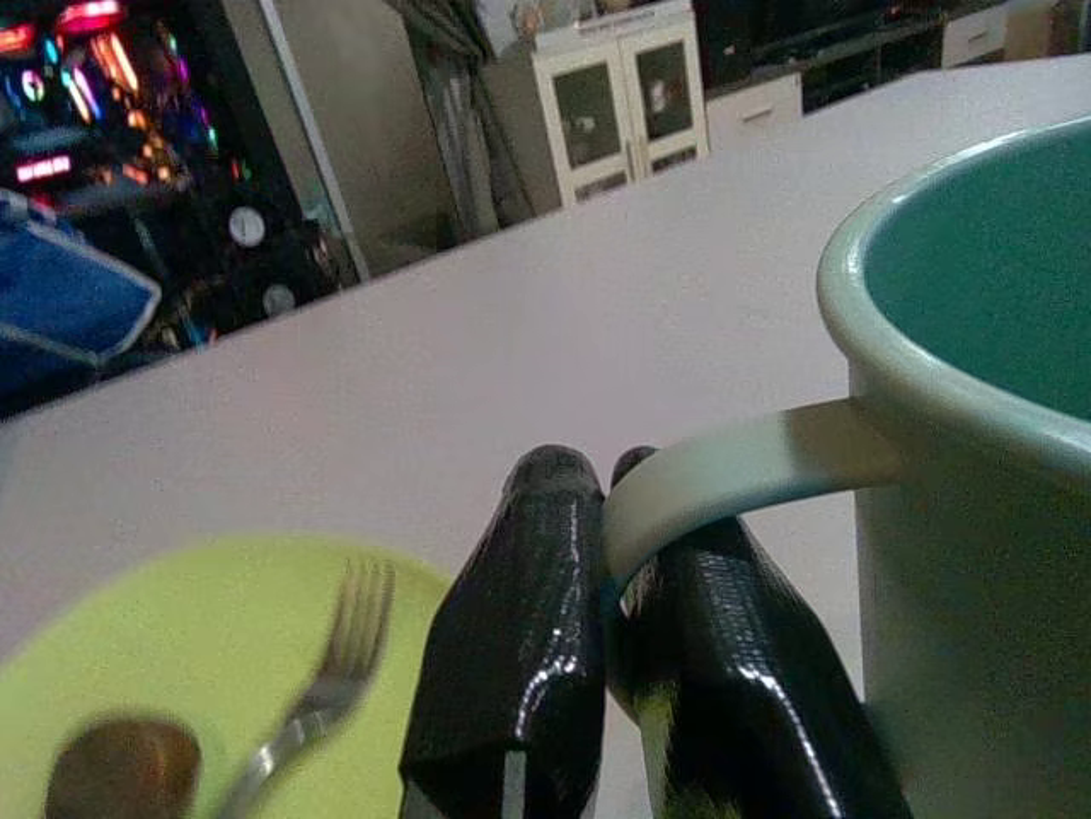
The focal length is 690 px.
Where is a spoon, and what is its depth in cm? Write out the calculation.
Location: (120, 768)
Opposite edges: (53, 766), (198, 766)
Size in pixels = 198 - 53 = 145 px
True size ≈ 4.9 cm
Depth = focal length × true size / size in pixels = 690 × 4.9 / 145 = 23.3 cm
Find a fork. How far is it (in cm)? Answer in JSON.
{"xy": [326, 674], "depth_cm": 24.3}
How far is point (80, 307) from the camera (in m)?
0.755
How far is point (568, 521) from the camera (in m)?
0.071
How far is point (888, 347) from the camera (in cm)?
6.4
